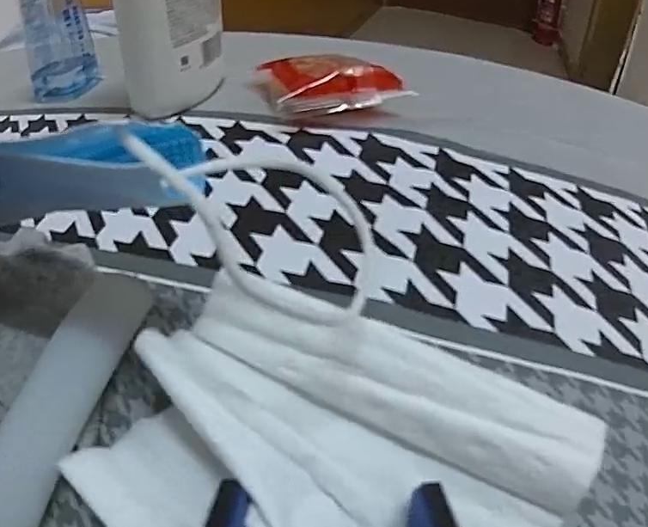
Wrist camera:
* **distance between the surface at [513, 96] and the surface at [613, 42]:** 243.5 centimetres.
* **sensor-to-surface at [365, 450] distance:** 12.4 centimetres.
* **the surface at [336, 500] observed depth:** 11.2 centimetres.
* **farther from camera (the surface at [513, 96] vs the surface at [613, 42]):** The surface at [613, 42].
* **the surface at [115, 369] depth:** 14.2 centimetres.
